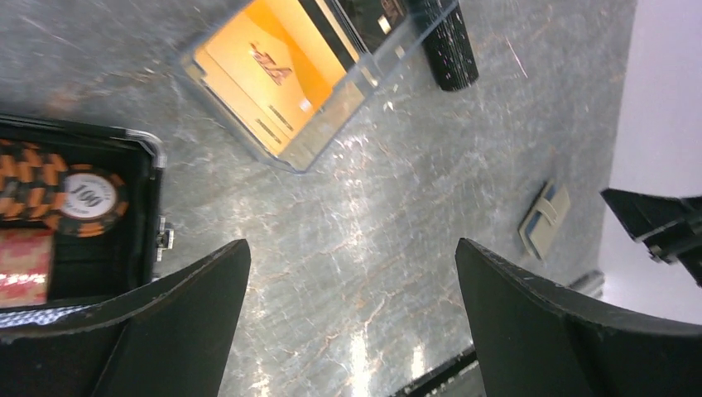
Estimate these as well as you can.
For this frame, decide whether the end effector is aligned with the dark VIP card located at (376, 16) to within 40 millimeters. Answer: Yes
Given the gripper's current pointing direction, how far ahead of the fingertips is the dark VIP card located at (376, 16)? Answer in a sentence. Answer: Projected onto the approach axis, the distance from the fingertips to the dark VIP card located at (376, 16) comes to 220 millimeters.
